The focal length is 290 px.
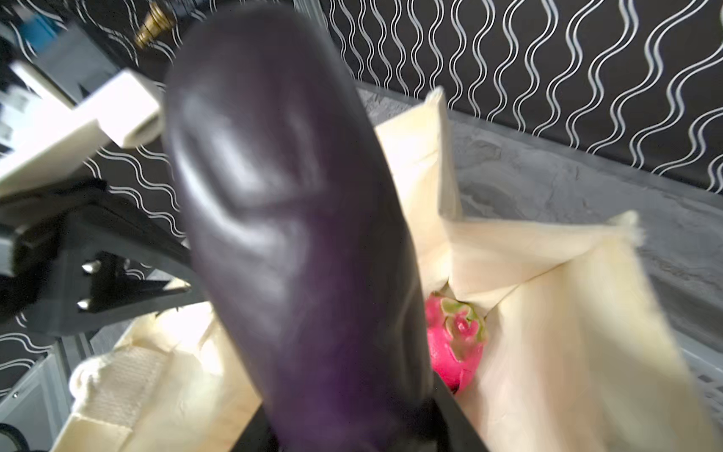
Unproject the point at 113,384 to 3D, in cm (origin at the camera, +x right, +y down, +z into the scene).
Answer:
(-14.5, 8.6, 16.5)

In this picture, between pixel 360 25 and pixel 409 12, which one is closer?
pixel 409 12

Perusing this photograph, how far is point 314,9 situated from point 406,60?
230 millimetres

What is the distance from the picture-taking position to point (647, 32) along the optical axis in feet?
1.047

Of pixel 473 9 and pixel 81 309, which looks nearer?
pixel 81 309

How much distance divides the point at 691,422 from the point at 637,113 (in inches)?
16.99

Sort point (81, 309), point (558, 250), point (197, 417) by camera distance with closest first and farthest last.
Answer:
point (558, 250) < point (81, 309) < point (197, 417)

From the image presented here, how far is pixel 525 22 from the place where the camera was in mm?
387

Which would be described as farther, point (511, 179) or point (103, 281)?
point (511, 179)

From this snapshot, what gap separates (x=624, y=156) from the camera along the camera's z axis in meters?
0.420

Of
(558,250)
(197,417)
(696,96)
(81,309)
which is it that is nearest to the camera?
(558,250)

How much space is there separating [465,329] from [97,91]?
0.308 meters

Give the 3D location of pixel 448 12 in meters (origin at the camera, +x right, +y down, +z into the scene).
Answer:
(0.136, -0.313, 0.444)

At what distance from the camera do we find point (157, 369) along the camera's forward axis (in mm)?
183

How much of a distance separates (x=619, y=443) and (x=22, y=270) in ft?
0.848

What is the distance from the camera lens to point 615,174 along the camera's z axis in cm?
40.1

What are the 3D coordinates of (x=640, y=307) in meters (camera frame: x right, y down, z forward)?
(0.097, 0.026, 0.100)

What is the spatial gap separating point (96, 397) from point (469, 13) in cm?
56.4

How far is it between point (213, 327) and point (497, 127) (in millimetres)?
512

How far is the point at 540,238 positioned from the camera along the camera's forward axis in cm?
11.9

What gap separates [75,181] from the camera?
16.9 centimetres

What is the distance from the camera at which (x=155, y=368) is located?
182 millimetres

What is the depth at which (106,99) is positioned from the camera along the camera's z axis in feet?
0.439
